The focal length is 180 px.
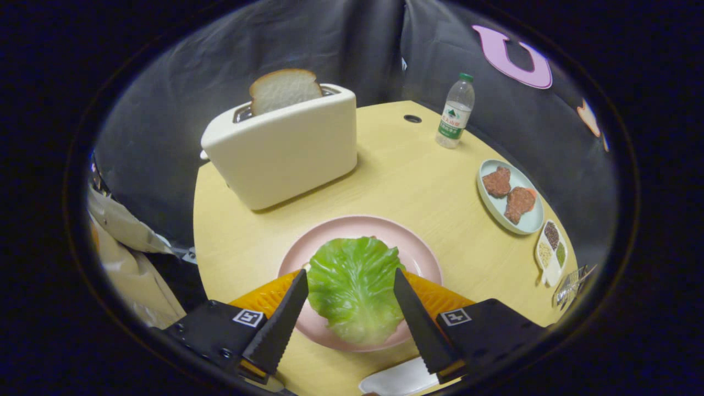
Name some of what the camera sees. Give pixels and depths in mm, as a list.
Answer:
- crinkled green lettuce leaf (352,289): 144 mm
- cream toaster (286,152): 209 mm
- pink plate (423,254): 213 mm

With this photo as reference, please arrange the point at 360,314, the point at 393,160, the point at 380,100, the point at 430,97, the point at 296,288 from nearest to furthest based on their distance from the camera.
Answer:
the point at 296,288, the point at 360,314, the point at 393,160, the point at 430,97, the point at 380,100

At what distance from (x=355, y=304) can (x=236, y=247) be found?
0.217 metres

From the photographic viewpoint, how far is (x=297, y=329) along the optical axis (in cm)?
15.5

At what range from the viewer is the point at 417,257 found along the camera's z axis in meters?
0.218

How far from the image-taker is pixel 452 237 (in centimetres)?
25.7

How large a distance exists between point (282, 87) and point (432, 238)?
1.067 feet

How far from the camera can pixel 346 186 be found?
0.312m

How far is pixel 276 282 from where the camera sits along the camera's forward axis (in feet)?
0.373

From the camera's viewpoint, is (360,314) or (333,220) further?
(333,220)

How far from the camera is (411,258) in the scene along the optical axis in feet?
0.721

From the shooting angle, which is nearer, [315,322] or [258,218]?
[315,322]

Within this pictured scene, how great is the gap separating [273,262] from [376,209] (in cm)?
18.4

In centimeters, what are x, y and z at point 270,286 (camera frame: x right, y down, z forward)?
(-6.1, 6.6, 10.6)

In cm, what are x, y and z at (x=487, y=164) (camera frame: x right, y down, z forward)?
(29.8, -10.6, 32.1)

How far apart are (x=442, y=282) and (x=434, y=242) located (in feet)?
0.276

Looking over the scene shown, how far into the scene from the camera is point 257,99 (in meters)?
0.163

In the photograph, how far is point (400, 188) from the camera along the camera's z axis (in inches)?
12.31
